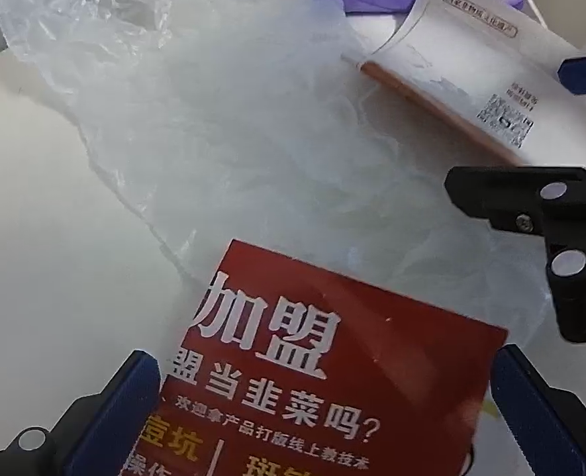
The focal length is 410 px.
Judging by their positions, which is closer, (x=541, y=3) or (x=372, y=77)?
(x=372, y=77)

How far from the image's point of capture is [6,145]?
0.478 ft

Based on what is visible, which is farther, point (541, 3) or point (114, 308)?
point (541, 3)

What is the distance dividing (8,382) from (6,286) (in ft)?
0.11

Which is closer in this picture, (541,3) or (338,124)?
(338,124)

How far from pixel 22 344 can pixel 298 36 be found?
6.40 inches

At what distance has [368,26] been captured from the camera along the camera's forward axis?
18.3 centimetres

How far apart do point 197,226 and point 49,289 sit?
5.5 cm

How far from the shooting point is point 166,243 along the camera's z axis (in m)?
0.12

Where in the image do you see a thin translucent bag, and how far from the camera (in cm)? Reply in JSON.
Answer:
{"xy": [275, 126], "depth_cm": 14.5}

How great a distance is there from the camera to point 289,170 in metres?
0.14

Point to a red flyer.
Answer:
(321, 404)

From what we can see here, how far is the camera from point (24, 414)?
0.10 m

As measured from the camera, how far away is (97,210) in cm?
12.7

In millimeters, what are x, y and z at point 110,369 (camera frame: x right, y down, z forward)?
(-54, 38, 107)

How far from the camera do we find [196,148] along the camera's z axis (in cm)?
14.0

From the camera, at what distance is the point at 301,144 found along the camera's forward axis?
14.3 cm

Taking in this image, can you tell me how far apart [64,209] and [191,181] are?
0.05 metres

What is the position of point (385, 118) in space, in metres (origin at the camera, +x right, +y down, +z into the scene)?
(0.036, -0.047, 0.152)
